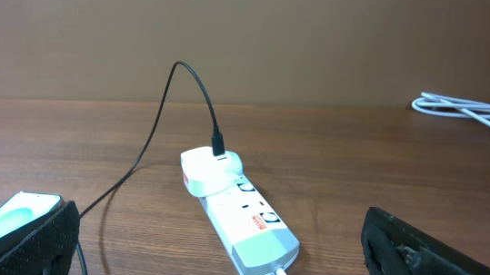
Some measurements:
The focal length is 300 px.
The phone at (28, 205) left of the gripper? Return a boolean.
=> True
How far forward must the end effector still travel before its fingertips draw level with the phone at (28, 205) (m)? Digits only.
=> 0.205
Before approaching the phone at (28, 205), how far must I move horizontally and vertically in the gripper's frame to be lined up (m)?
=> left 0.237, down 0.182
